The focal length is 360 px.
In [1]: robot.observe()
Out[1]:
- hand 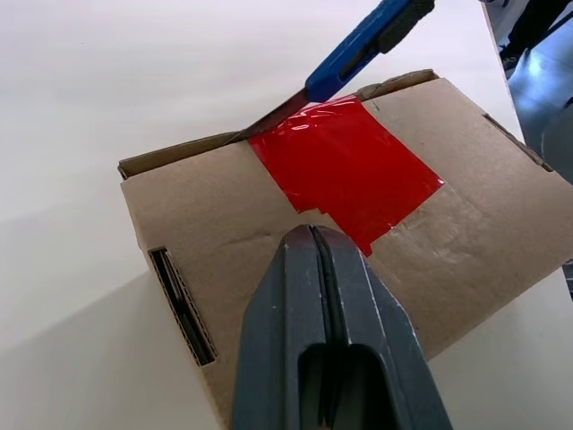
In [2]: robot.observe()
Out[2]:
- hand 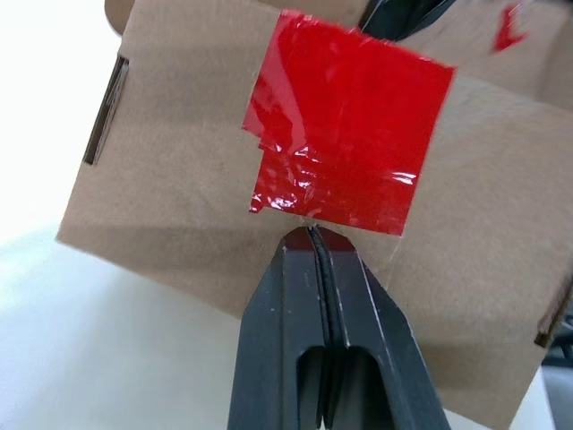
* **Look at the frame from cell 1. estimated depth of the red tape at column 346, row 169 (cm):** 13
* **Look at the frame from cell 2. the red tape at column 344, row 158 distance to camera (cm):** 10
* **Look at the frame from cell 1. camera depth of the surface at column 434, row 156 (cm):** 14
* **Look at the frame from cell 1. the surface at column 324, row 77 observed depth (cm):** 13
